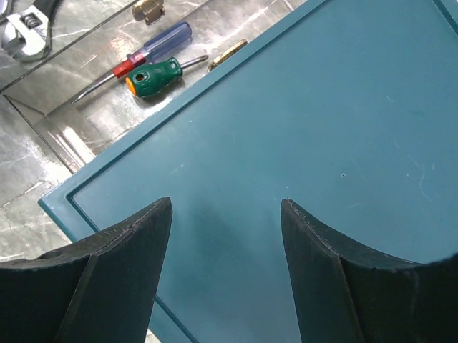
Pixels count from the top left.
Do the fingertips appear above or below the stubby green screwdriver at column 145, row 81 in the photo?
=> Below
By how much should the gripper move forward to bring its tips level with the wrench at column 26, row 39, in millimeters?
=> 224 millimeters
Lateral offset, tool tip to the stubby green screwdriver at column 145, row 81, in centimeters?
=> Left by 9 centimeters
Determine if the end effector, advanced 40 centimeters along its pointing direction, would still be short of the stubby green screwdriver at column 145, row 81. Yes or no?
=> No
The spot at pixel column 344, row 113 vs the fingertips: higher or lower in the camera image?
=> Higher
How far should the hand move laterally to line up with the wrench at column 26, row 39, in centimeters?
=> Left by 23 centimeters
